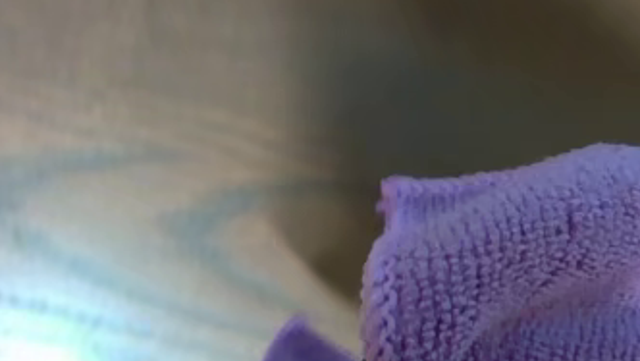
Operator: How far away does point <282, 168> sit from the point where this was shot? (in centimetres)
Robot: Point <282, 168> sits about 31.8 cm away.
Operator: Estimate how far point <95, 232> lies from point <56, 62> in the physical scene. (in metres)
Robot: Approximately 0.080 m.
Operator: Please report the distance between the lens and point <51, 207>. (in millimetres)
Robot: 302 mm.
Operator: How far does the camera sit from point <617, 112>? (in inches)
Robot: Approximately 13.7 in.
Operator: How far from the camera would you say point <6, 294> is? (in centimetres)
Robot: It's 29.9 cm away.
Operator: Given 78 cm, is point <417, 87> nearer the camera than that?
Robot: yes
